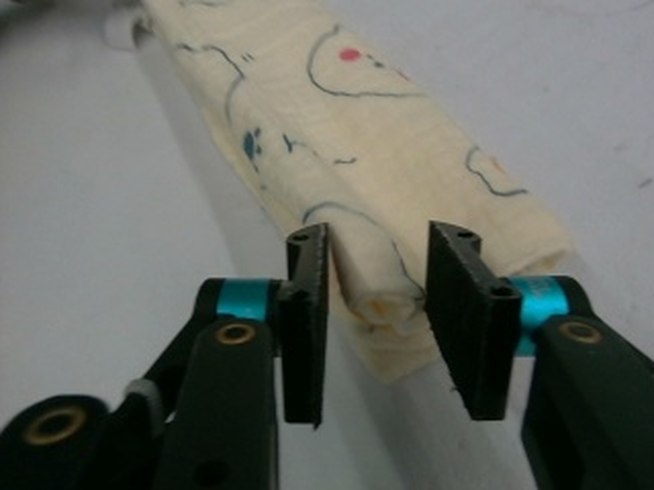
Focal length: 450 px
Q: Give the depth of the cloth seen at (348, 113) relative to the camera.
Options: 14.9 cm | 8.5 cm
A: 14.9 cm
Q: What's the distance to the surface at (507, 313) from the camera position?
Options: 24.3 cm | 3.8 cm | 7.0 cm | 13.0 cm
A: 7.0 cm
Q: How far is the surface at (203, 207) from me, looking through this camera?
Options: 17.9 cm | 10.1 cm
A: 17.9 cm
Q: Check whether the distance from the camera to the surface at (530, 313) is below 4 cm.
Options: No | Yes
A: No
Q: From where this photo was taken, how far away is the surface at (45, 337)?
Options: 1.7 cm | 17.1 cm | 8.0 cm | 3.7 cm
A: 17.1 cm
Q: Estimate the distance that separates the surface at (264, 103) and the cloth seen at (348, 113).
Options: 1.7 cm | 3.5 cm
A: 3.5 cm
